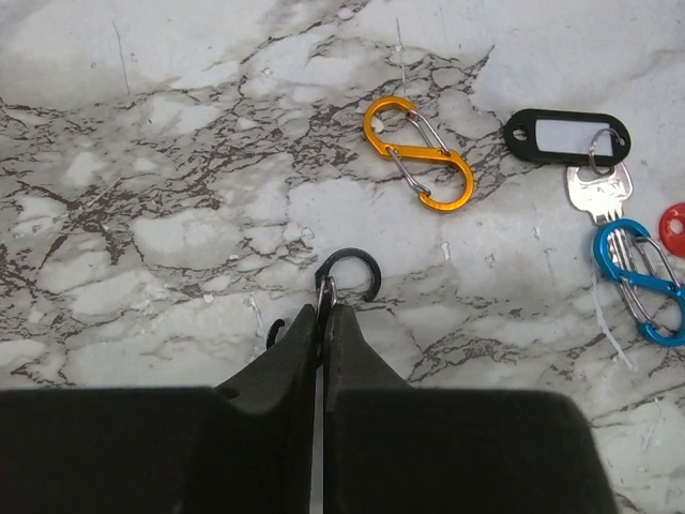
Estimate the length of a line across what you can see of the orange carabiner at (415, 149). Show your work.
Physical size ≈ 5.1 cm
Endpoints: (374, 102), (463, 204)
Size in pixels = √((463 - 374)² + (204 - 102)²) = 135 px
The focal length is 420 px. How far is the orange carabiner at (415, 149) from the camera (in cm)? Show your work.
Distance = focal length × physical size / size in pixels = 420 × 5.1 / 135 = 15.9 cm
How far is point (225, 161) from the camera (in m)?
0.160
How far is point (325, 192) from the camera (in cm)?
15.9
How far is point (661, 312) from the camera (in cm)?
15.7
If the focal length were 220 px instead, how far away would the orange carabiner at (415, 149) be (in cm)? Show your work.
Distance = focal length × physical size / size in pixels = 220 × 5.1 / 135 = 8.3 cm
